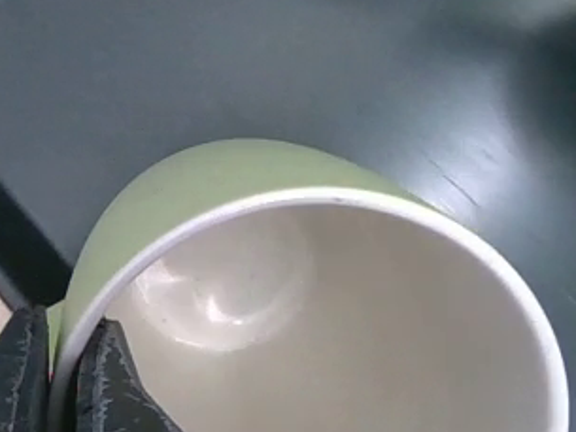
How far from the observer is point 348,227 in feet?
0.60

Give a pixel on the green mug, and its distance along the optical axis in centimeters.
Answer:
[327, 325], 19.1 centimeters

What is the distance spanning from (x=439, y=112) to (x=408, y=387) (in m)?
0.09

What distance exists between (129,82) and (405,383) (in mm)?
117

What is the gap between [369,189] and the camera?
12.1 centimetres

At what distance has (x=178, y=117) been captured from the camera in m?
0.23

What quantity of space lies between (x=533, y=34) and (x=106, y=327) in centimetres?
15.3

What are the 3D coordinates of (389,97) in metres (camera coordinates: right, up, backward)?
(0.026, 0.033, -0.232)

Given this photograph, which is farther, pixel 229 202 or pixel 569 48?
pixel 569 48

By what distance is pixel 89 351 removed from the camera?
0.12m

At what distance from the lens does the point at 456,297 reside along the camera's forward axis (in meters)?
0.15

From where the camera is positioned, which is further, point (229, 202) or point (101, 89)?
point (101, 89)

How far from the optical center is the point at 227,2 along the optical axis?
232 millimetres

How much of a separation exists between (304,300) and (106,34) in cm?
9.9

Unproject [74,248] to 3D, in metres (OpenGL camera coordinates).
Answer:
(-0.063, -0.010, -0.232)

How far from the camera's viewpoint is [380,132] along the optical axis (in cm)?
23.2

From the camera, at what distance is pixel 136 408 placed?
97mm

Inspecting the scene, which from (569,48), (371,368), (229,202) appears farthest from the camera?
(569,48)
